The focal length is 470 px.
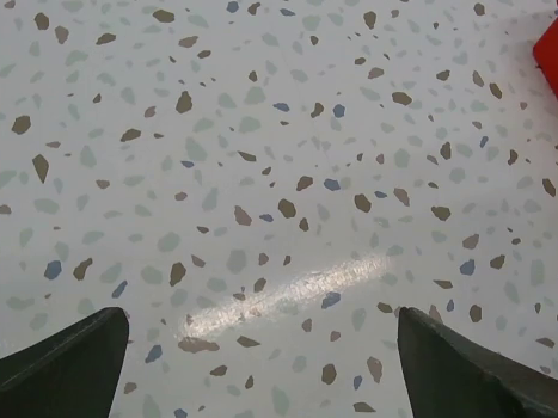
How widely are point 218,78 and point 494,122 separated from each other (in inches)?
11.32

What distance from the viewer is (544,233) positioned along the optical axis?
17.54 inches

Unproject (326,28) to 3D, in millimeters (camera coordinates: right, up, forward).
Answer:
(50, 190, 501)

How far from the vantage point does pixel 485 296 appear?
1.346 feet

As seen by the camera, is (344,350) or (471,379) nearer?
(471,379)

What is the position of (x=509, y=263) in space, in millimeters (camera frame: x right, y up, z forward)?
(215, -51, 427)

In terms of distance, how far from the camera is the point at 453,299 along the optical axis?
0.405m

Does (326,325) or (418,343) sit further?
(326,325)

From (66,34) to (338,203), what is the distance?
0.300m

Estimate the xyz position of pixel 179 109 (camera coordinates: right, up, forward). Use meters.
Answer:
(-0.091, 0.091, 0.436)

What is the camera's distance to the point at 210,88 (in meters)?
0.449

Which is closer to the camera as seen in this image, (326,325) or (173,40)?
(326,325)

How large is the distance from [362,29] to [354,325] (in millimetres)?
316

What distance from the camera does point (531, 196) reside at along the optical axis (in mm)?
460

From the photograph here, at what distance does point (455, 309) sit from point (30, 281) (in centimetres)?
35.1

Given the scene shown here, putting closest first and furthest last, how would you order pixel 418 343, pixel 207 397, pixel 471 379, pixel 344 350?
pixel 471 379
pixel 418 343
pixel 207 397
pixel 344 350

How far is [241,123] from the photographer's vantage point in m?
0.440

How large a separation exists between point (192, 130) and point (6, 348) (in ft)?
0.758

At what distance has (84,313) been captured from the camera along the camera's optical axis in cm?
35.3

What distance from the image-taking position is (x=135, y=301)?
1.189ft

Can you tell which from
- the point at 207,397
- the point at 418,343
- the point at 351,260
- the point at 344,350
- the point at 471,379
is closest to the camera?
the point at 471,379

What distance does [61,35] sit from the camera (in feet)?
1.465

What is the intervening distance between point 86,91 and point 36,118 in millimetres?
50
